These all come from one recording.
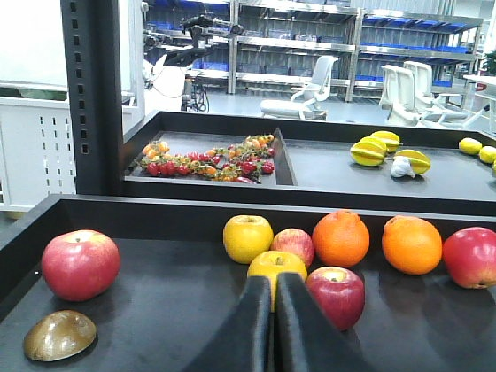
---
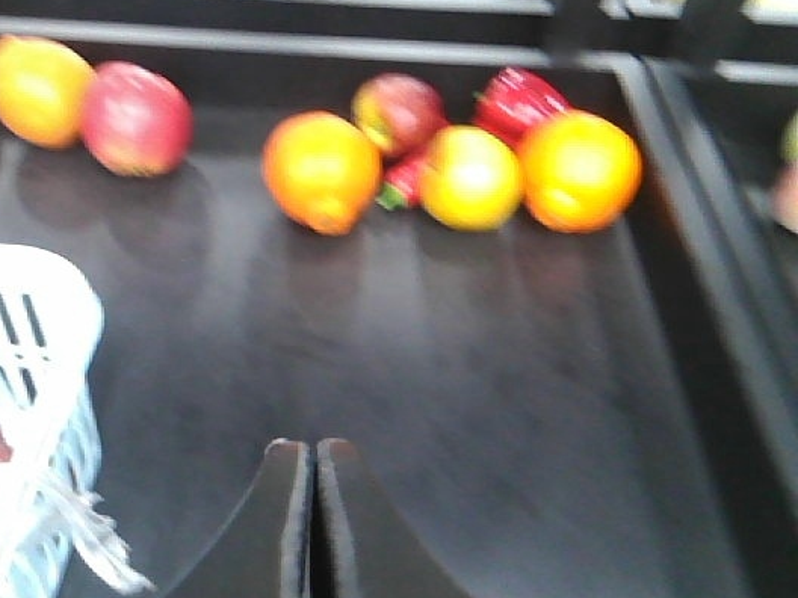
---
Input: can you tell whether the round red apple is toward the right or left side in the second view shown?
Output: left
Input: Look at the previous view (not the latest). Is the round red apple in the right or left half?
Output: left
